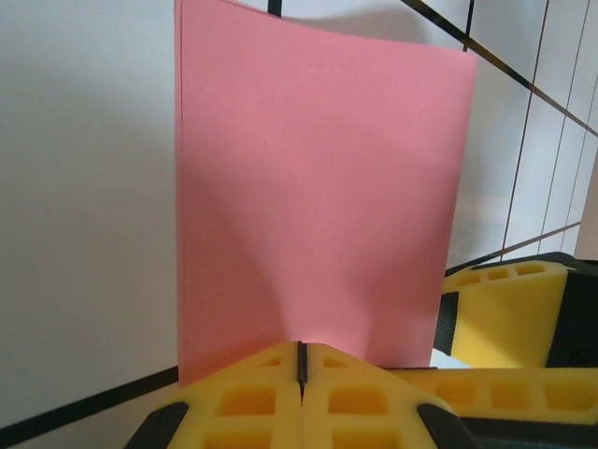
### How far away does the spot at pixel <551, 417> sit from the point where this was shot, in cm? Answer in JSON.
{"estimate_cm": 7.4}

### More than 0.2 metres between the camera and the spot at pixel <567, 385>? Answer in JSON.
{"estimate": false}

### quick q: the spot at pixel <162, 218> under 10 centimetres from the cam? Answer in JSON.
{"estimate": true}

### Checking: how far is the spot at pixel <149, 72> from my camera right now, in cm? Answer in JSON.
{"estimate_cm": 6.5}

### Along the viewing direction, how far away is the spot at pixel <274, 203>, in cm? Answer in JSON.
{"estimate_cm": 9.0}

